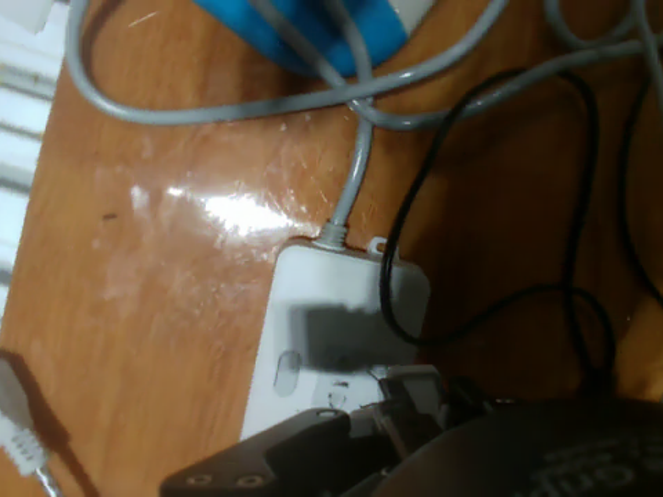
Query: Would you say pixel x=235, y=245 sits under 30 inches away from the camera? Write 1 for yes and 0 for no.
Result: 1
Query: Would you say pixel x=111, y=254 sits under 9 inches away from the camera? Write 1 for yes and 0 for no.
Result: 0
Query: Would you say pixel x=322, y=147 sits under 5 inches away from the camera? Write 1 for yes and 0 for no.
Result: 0
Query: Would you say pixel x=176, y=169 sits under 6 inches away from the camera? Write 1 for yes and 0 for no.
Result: 0
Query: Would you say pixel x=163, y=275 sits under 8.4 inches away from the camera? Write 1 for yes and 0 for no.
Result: 0
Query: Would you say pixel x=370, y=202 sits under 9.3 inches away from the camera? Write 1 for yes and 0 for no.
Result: 0
